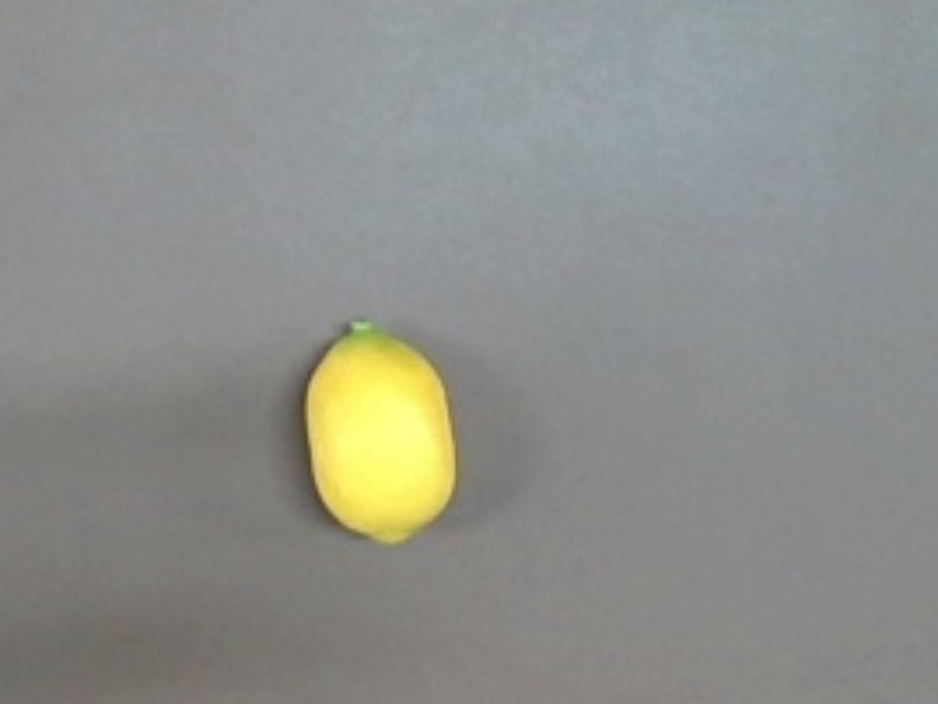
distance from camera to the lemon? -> 539 mm
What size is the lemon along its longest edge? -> 91 mm
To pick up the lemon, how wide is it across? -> 58 mm
